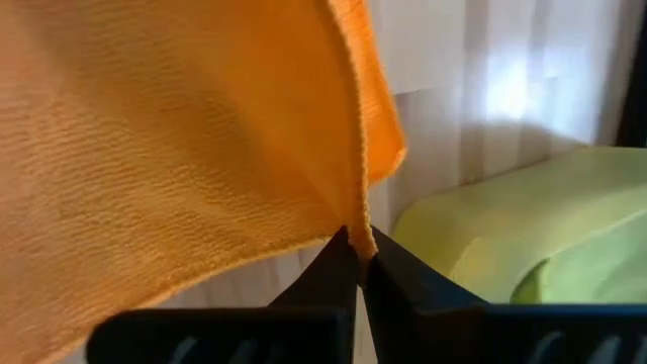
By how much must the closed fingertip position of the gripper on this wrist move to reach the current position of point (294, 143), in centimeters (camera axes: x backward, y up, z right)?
(-1.1, 3.3, -2.2)

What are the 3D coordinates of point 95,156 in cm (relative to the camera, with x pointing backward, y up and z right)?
(-9.8, 0.8, -6.9)

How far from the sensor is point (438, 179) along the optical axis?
0.163 m

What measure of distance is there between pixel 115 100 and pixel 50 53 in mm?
18

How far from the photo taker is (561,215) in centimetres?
13.4

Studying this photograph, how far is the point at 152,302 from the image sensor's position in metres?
0.114

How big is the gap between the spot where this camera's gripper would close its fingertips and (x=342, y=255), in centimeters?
3.0

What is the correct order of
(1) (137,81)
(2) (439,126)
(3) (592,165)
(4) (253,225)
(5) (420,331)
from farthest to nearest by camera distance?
(3) (592,165)
(2) (439,126)
(4) (253,225)
(1) (137,81)
(5) (420,331)

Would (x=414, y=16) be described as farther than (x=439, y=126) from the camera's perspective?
No

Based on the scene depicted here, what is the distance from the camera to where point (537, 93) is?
176 millimetres

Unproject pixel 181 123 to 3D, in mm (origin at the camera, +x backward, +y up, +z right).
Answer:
(-106, 19, -47)

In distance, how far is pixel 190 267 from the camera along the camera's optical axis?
0.117 m

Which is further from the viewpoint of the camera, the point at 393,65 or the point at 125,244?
the point at 393,65

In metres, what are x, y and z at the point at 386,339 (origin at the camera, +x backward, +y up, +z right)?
(-0.074, -0.035, 0.014)

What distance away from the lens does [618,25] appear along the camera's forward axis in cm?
19.0

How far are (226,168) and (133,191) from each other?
0.098 feet

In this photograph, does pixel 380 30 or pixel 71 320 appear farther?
pixel 380 30

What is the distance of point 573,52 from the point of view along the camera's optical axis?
180mm

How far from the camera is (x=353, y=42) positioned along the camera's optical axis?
11.6 cm

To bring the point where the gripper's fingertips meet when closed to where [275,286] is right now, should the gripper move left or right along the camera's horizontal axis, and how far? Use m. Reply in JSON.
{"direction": "left", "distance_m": 0.032}

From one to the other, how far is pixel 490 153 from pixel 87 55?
0.176 meters

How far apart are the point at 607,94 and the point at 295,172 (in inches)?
8.32

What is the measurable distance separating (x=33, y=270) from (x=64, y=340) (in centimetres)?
2.5

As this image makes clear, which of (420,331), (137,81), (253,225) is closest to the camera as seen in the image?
(420,331)

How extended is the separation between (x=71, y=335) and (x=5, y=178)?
0.053m

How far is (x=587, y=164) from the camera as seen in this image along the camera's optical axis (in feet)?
0.596

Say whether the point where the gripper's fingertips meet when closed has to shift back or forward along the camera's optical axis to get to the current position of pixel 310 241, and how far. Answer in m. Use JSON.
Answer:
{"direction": "forward", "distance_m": 0.022}
